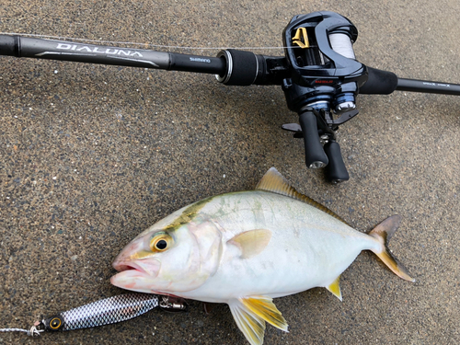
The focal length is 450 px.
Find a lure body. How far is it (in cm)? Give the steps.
Location: (107, 312)
Edges: (37, 325), (182, 304)
Apparent span = sqrt((182 - 37)^2 + (325 - 304)^2) = 147 px
True span ≈ 11.5 cm
Distance from the camera = focal length * true span / apparent span = 450 * 11.5 / 147 = 35.2 cm
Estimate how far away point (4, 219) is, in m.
0.365
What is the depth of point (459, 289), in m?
0.497
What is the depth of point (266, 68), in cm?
42.9
